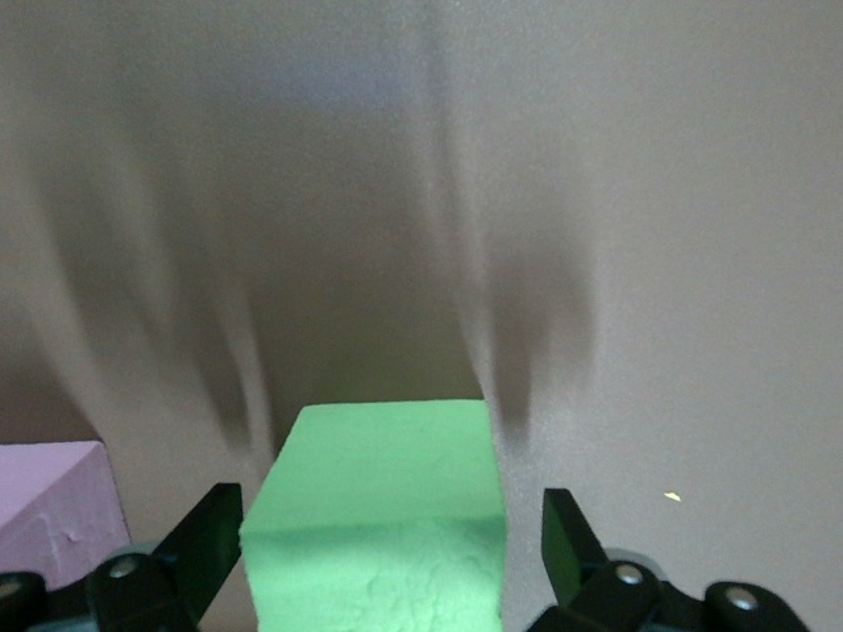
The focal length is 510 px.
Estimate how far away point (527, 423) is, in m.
0.169
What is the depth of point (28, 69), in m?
0.136
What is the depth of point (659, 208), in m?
0.149
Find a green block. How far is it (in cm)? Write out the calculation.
Pixel: (373, 532)
Edges: (248, 516), (503, 516)
Size in the image = 503 − 248 = 255 px
Physical size ≈ 5.7 cm
Depth = focal length × physical size ÷ size in the image = 510 × 5.7 ÷ 255 = 11.4 cm
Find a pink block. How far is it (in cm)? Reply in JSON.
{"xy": [62, 523], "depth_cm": 15.0}
